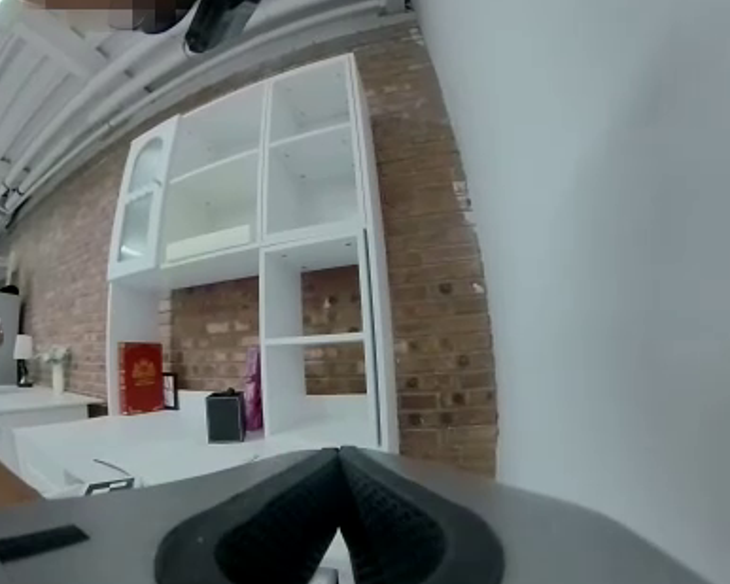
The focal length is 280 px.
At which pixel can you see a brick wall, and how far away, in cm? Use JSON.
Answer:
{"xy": [439, 299], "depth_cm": 94.3}

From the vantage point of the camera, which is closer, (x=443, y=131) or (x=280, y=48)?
(x=443, y=131)

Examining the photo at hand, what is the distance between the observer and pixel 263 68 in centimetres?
135.4

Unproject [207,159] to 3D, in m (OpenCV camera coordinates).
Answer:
(-0.681, -0.592, 1.095)

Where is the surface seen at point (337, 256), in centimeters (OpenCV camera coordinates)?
(-7.9, -10.5, 82.9)

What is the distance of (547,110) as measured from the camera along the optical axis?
0.369 meters

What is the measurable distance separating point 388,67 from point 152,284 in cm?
143.1

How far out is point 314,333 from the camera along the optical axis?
1.000m

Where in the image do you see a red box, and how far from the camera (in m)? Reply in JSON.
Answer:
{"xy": [142, 380], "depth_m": 0.897}

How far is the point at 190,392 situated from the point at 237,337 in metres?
0.307

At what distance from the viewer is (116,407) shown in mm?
800

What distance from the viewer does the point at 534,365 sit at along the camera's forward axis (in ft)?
1.818

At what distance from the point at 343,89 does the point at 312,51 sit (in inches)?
27.08

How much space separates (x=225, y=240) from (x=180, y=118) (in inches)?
26.88

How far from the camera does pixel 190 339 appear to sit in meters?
1.125

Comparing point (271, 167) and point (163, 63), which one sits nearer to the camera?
point (271, 167)

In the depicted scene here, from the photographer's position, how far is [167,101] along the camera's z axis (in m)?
1.464

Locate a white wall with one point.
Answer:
(676,205)

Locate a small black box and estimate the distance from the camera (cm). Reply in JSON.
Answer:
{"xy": [225, 418], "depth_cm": 62.0}

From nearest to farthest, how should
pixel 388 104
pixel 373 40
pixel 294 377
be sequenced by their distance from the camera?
pixel 294 377 → pixel 388 104 → pixel 373 40

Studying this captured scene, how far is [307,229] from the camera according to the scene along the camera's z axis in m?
0.726
